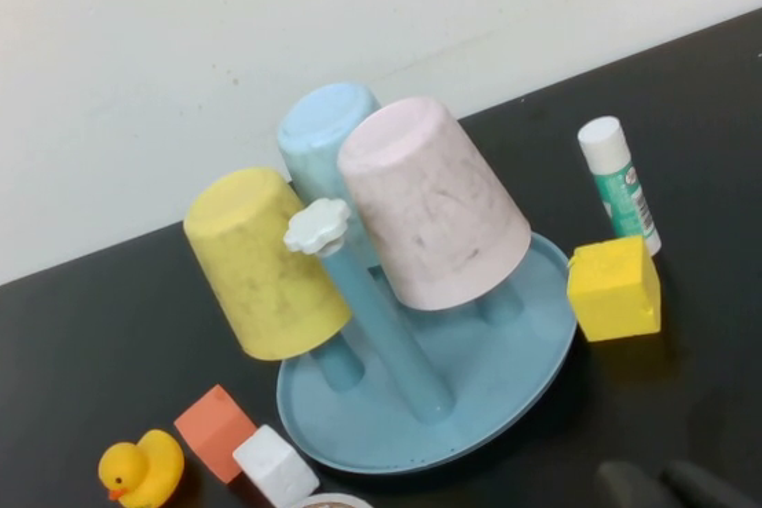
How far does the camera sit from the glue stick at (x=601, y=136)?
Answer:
I'd estimate 0.381m.
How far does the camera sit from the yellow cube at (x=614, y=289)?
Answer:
I'd estimate 0.369m.
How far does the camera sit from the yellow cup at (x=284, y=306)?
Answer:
I'd estimate 0.383m.
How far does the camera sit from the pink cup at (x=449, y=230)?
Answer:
I'd estimate 0.356m.
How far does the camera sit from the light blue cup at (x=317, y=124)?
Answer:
I'd estimate 0.400m.
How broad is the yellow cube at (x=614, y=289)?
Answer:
My estimate is 0.044m.
